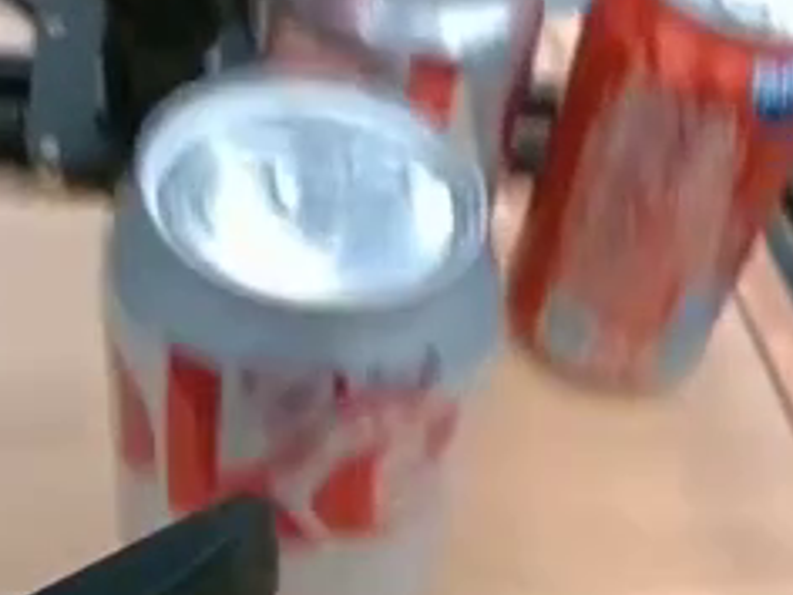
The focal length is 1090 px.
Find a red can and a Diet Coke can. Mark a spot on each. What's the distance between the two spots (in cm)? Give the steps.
Red can: at (710, 52), depth ≈ 25.2 cm
Diet Coke can: at (307, 297), depth ≈ 16.3 cm
Difference in the image plane ≈ 9.4 cm
Depth difference = 25.2 - 16.3 = 8.9 cm
Distance = √(difference in the image plane² + depth difference²) = √(9.4² + 8.9²) = 12.9 cm
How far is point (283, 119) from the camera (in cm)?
18.2
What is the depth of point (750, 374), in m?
0.35
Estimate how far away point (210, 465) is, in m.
0.18
